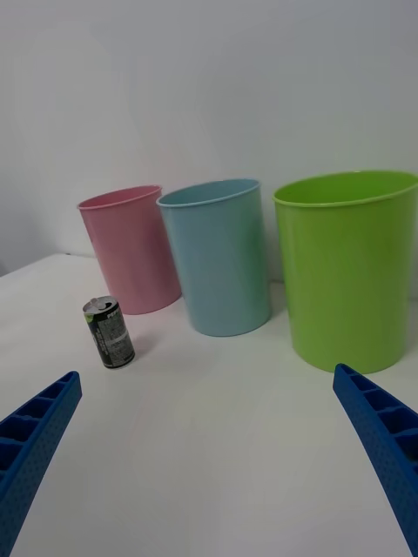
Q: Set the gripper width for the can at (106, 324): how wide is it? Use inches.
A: 2.0in
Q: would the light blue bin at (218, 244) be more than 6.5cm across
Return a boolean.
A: True
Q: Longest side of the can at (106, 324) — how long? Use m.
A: 0.111m
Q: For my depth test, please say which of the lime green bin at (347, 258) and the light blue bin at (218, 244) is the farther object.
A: The light blue bin
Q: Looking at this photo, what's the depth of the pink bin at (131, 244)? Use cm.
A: 62.0cm
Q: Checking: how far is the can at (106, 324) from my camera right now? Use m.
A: 0.498m
